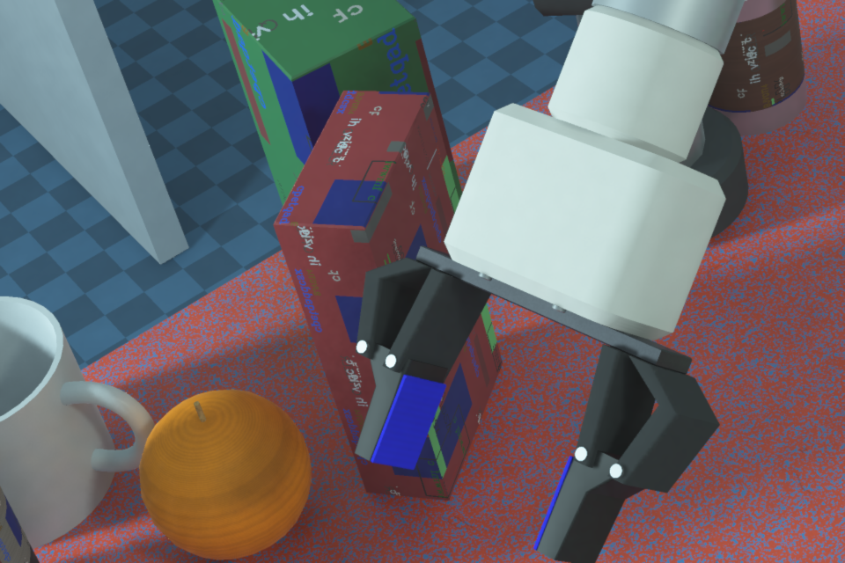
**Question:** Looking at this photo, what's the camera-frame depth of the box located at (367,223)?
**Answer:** 811 mm

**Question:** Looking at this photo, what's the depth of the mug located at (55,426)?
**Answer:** 921 mm

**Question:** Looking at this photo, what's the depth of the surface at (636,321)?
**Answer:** 693 mm

